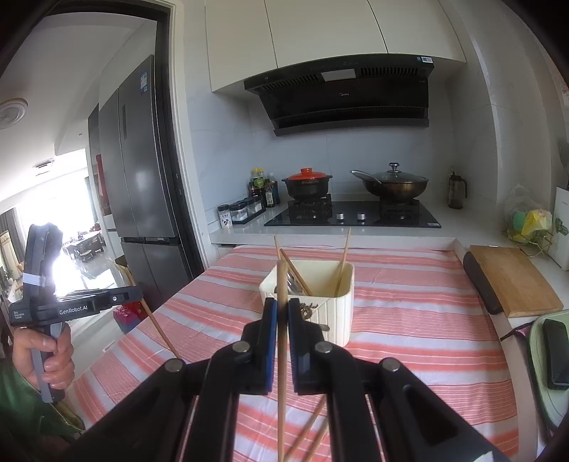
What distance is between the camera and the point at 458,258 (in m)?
0.543

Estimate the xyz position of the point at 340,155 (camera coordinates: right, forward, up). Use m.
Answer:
(0.348, 1.159, 0.525)

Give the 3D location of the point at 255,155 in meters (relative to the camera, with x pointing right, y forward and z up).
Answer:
(-0.166, 1.356, 0.596)

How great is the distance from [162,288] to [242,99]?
1352 millimetres

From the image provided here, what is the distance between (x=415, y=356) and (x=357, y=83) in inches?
43.54

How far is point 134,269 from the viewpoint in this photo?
1.433 m

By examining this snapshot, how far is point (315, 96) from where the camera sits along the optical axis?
913 millimetres

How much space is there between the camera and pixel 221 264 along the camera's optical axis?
0.783 metres

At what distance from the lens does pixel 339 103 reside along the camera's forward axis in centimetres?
91.2

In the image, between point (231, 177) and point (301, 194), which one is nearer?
point (301, 194)

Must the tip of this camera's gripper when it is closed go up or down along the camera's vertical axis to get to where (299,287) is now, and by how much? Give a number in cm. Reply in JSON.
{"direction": "down", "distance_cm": 4.9}

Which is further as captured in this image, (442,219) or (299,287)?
(442,219)

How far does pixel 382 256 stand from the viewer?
26.05 inches

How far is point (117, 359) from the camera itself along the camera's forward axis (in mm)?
359

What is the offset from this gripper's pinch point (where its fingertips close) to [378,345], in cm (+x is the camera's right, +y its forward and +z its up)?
(18.1, 22.0, -15.0)

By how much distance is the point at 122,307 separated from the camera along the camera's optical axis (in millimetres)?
1499

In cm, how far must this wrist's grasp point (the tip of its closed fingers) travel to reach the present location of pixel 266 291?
26.2

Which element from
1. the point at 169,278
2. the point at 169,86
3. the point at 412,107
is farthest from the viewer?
the point at 169,278

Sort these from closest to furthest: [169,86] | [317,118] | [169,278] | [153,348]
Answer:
1. [153,348]
2. [169,86]
3. [317,118]
4. [169,278]

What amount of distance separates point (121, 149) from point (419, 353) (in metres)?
1.634

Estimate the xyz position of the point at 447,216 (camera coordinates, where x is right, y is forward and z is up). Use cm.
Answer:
(74.5, 76.6, 13.0)

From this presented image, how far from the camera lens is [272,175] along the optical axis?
1.348 m

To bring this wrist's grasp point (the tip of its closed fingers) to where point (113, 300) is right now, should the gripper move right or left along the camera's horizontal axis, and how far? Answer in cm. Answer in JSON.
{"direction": "left", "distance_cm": 18.8}

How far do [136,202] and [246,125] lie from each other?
0.839 meters

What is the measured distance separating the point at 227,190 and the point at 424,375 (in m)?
1.121

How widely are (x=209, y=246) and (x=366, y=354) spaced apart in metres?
0.843

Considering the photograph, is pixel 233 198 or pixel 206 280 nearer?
pixel 206 280
